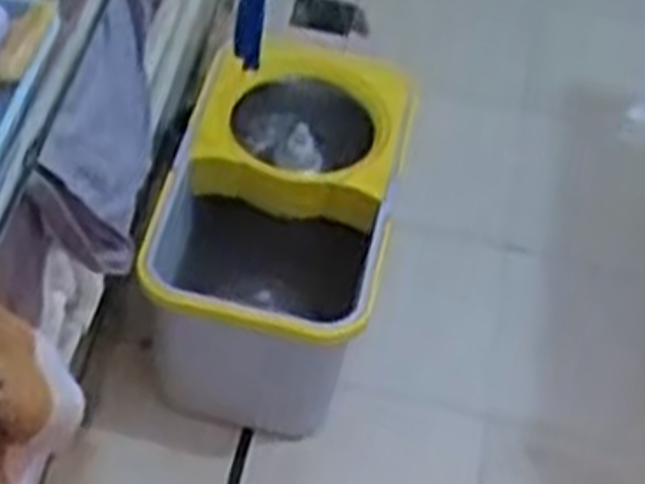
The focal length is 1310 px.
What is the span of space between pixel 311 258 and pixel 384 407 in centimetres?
20.1

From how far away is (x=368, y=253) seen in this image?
1573 millimetres

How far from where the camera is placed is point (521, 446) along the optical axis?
5.217ft

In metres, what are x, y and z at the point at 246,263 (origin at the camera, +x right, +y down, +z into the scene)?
(-0.092, 0.026, 1.575)

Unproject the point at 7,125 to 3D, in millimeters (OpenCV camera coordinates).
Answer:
(-126, -47, 522)

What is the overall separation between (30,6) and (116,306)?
3.521 ft

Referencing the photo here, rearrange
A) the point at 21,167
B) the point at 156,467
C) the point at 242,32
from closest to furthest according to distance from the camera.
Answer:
the point at 21,167
the point at 242,32
the point at 156,467

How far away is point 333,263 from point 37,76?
1.075 m

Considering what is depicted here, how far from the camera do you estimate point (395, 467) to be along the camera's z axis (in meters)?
1.611

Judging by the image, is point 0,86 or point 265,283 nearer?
point 0,86

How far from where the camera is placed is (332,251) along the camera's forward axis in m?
1.604

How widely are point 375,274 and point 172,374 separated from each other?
26.7 centimetres

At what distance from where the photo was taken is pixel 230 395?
59.58 inches

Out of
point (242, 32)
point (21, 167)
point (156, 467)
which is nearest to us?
point (21, 167)

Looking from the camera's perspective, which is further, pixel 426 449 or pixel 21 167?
pixel 426 449

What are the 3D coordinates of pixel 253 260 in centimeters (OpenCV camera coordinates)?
(-8.4, 2.2, 158.5)

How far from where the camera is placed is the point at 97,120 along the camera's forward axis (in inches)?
29.86

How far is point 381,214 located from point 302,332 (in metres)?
0.197

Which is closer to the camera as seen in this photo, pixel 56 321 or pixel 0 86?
pixel 0 86

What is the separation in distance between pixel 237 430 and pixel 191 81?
0.527 meters

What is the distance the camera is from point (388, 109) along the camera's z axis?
67.20 inches

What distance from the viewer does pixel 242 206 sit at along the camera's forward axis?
1.609 m

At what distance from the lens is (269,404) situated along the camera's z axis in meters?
1.503
